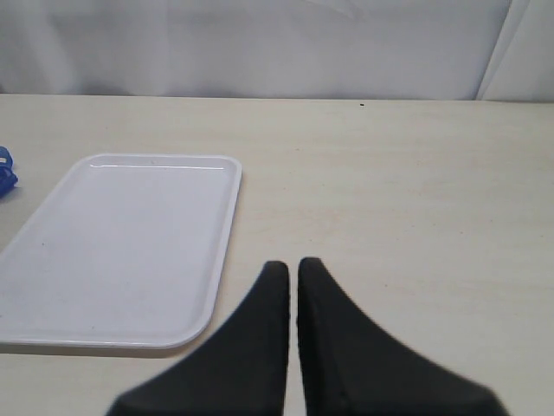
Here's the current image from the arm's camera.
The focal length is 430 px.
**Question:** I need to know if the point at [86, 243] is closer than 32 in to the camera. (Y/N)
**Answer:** Y

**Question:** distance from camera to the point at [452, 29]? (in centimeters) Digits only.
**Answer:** 59.9

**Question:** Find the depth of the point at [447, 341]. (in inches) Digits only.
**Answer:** 12.8

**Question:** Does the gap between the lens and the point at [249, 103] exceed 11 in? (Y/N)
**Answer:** Y

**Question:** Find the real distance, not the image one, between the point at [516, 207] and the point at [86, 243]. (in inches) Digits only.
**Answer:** 17.4

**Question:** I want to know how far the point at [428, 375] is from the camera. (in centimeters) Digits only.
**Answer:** 6.0

